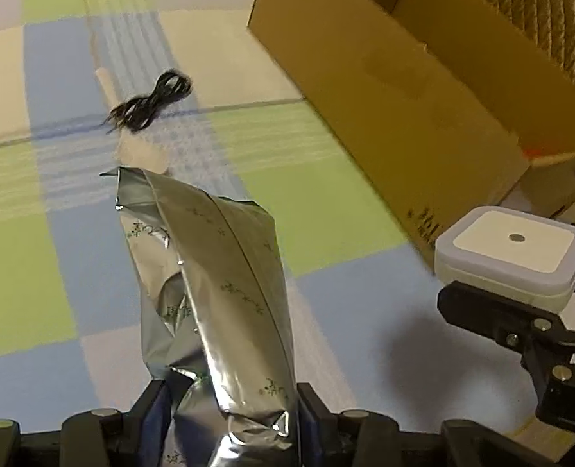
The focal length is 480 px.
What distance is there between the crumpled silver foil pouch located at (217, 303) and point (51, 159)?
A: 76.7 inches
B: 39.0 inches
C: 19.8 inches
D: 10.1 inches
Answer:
D
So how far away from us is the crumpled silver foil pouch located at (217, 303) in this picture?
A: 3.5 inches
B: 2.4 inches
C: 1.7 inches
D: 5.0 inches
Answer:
D
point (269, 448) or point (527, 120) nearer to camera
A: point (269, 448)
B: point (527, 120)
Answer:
A
